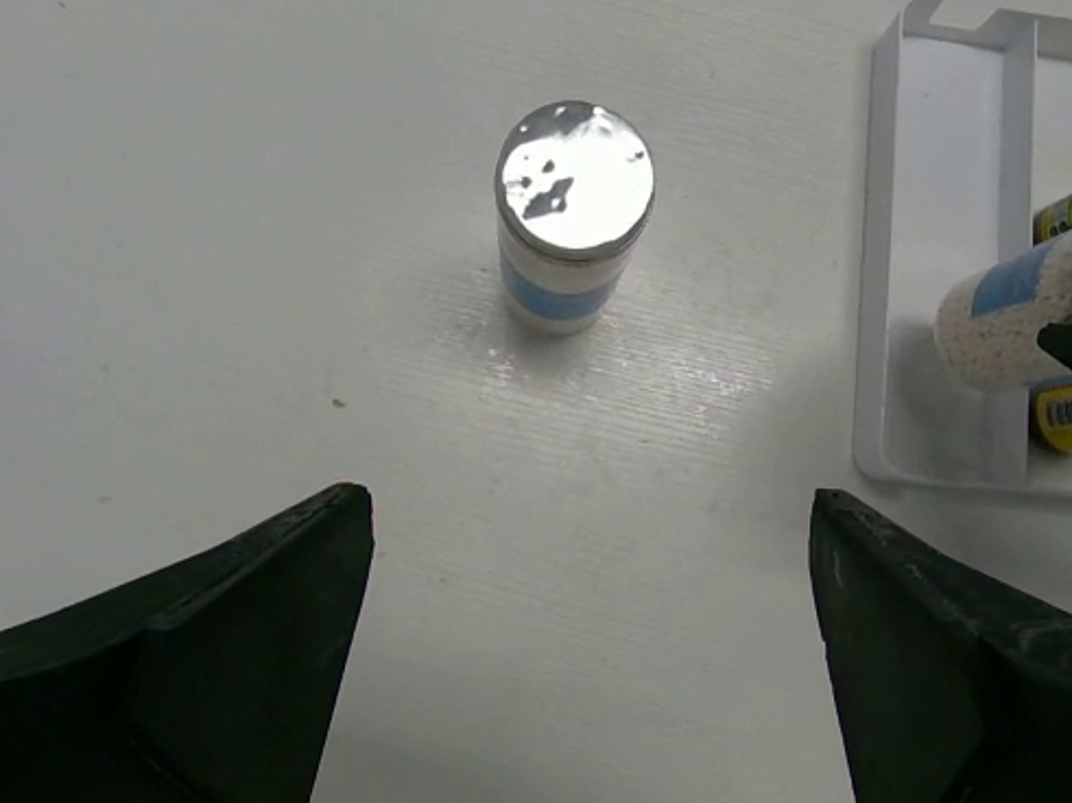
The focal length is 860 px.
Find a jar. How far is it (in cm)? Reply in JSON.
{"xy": [573, 182], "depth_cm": 31.0}
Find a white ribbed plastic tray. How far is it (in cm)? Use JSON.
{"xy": [998, 116], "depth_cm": 49.5}
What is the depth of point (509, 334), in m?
0.450
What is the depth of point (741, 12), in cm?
48.7
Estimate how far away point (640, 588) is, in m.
0.442
